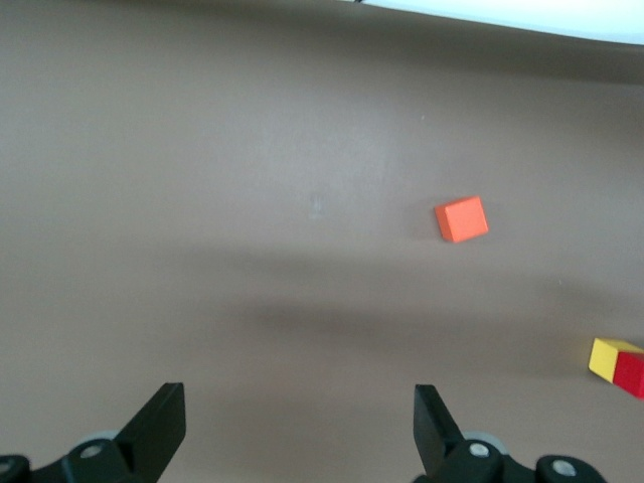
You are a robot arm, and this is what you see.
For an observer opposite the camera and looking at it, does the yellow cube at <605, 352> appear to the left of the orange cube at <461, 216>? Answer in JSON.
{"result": "yes"}
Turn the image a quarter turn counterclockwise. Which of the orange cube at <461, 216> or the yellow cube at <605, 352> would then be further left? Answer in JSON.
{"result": "the orange cube"}
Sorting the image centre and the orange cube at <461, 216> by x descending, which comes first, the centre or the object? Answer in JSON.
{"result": "the object"}
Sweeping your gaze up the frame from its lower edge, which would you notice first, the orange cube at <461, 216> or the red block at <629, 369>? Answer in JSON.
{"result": "the red block"}
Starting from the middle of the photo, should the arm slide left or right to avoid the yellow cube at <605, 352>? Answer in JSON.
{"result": "left"}
